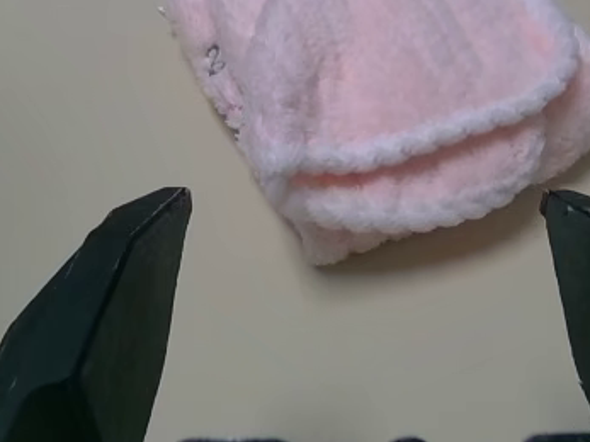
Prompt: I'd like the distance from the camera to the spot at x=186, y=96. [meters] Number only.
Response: 0.260

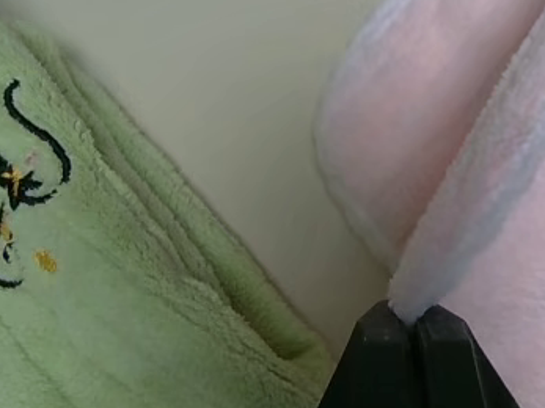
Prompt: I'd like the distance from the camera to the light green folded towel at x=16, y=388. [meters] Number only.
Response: 0.156

